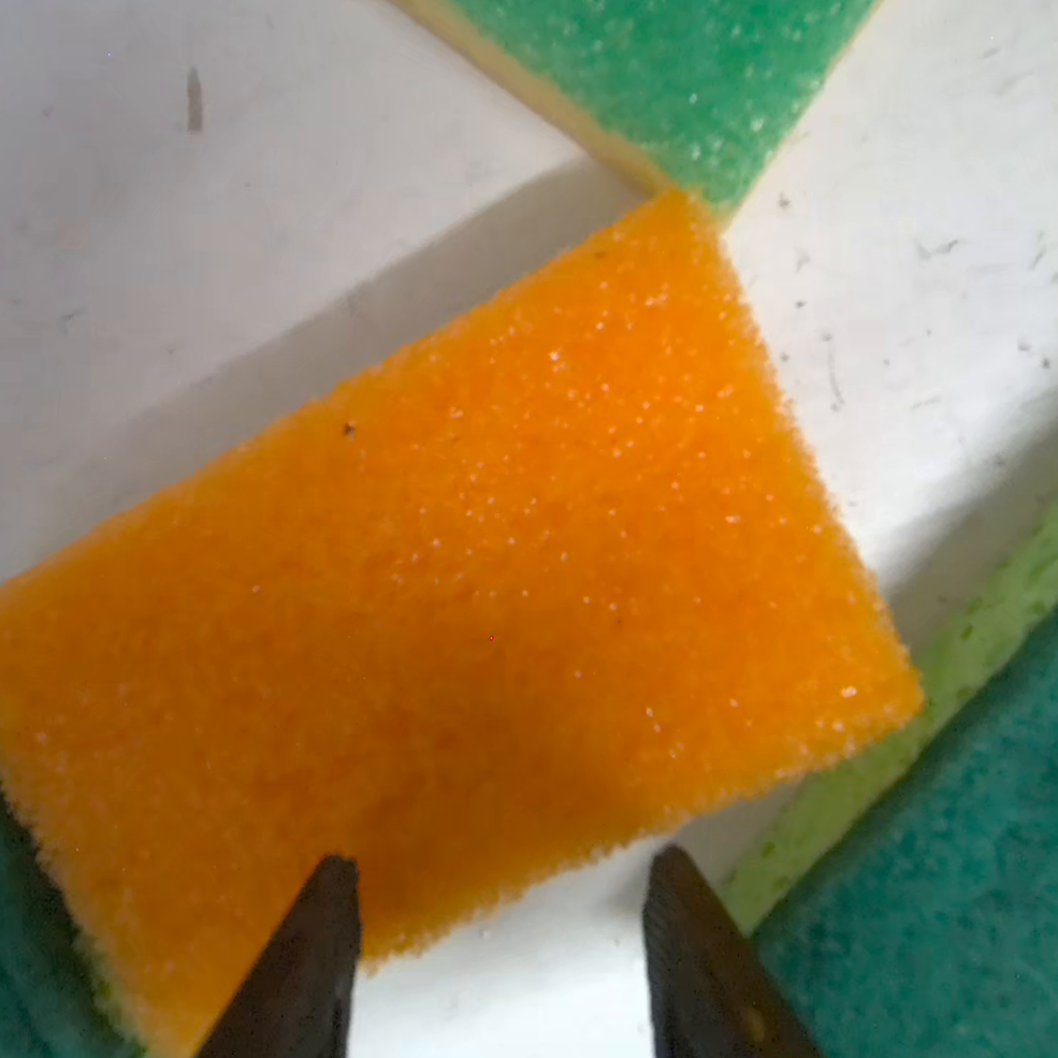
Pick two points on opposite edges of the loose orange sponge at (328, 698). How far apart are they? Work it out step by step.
Real size ~ 11.5 cm
Opposite edges: (38, 850), (805, 449)
Apparent size = sqrt((805 - 38)**2 + (850 - 449)**2) = 865 px
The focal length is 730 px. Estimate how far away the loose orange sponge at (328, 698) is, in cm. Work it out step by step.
Depth = focal length * real size / apparent size = 730 * 11.5 / 865 = 9.7 cm
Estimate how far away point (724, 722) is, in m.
0.090
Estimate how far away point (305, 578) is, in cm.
9.3
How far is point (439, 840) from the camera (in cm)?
9.5
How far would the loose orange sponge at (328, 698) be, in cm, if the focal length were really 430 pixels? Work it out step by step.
Depth = focal length * real size / apparent size = 430 * 11.5 / 865 = 5.7 cm
